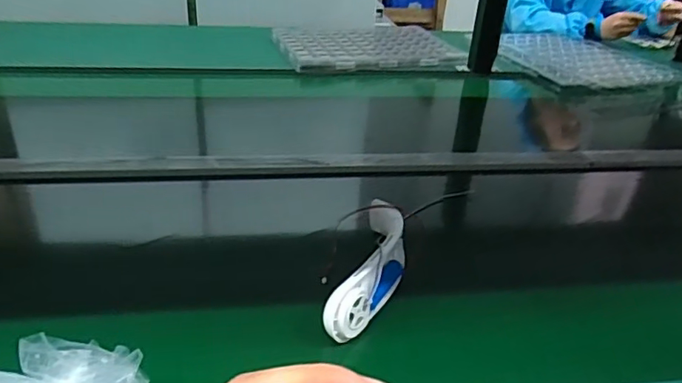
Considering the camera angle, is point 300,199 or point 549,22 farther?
point 300,199

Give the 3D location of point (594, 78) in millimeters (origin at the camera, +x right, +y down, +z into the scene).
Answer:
(556, -249, 1181)

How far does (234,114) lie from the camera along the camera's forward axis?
1700 millimetres

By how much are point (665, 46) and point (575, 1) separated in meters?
0.317

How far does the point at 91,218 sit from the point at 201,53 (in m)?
0.692

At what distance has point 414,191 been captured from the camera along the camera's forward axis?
5.322ft

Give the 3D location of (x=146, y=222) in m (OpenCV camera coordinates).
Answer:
(-0.671, 0.109, 1.859)

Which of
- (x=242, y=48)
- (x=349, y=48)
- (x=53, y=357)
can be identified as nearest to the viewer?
(x=53, y=357)

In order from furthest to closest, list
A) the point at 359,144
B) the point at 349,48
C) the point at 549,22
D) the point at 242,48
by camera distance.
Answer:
the point at 359,144 → the point at 549,22 → the point at 242,48 → the point at 349,48

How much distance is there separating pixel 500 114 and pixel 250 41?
36.11 inches

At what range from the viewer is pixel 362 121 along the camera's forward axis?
1811 millimetres

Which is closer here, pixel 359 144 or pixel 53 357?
pixel 53 357

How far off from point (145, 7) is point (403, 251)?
1237mm

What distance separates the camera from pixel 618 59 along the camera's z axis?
133.0 cm

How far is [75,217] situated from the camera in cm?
178.1

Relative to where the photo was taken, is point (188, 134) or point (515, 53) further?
point (188, 134)

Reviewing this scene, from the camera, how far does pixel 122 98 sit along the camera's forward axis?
1.653 m

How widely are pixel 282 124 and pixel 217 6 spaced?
43.2 cm

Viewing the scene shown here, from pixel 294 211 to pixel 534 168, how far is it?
44.58 inches

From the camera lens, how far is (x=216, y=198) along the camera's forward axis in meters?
1.868

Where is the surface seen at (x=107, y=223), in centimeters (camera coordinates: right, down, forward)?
(-78.4, 10.8, 180.5)

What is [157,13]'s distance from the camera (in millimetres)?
1508

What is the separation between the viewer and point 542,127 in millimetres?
1845
